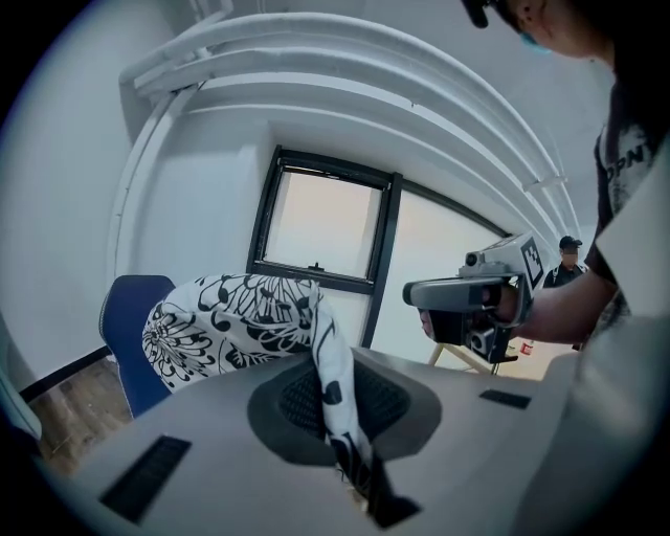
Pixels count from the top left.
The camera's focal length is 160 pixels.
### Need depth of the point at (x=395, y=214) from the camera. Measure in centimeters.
108.3 cm.

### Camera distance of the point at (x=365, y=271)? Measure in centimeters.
120.3 cm.

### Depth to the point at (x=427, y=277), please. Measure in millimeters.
1222 mm.

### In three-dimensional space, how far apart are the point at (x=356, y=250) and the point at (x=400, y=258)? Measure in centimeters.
35.0 cm.

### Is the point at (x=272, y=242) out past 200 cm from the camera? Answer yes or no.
No.

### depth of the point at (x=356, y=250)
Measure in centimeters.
118.6 cm.

